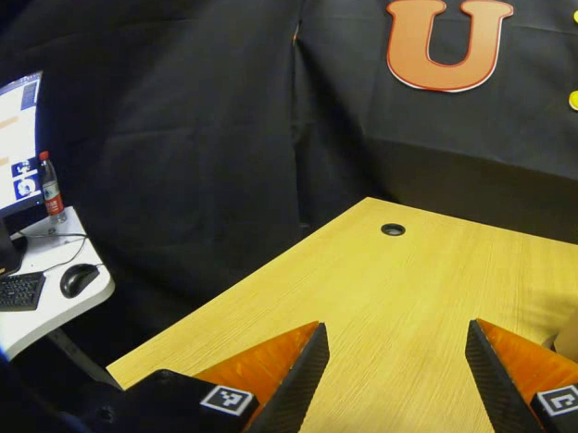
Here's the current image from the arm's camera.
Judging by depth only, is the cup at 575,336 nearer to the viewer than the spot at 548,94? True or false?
True
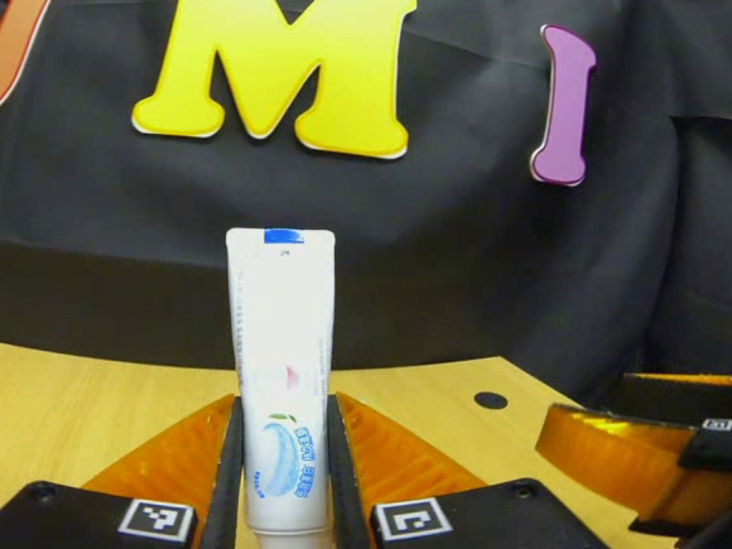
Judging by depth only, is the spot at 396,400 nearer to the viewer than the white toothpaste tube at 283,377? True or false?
False
